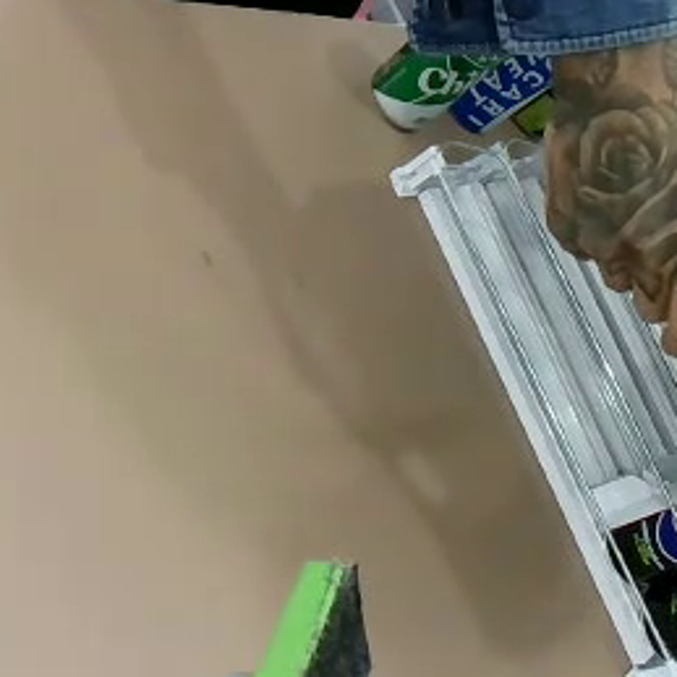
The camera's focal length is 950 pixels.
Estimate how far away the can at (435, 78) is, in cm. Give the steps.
True size ≈ 4.6 cm
Opposite edges: (408, 48), (453, 99)
Size in pixels = √((453 − 408)² + (99 − 48)²) = 68 px
Distance from the camera = focal length × true size / size in pixels = 950 × 4.6 / 68 = 64.3 cm
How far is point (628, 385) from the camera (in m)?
0.700
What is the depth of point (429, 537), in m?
0.505
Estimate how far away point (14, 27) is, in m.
0.440
